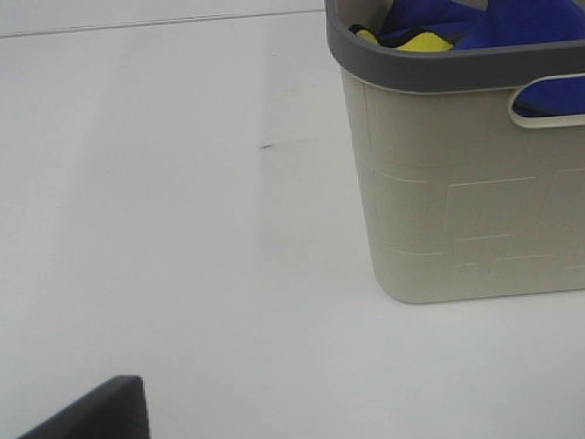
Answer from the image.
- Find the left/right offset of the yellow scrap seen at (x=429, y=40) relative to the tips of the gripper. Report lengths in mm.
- 65 millimetres to the right
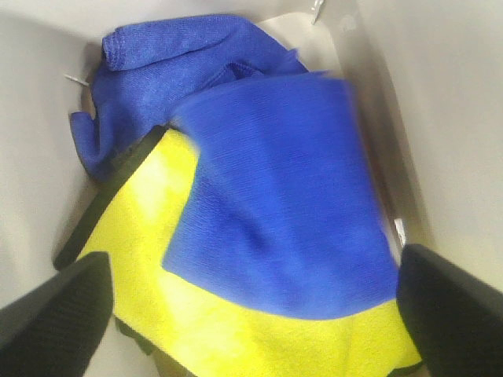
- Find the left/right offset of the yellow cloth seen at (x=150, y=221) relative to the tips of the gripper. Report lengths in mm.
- 65 millimetres to the left
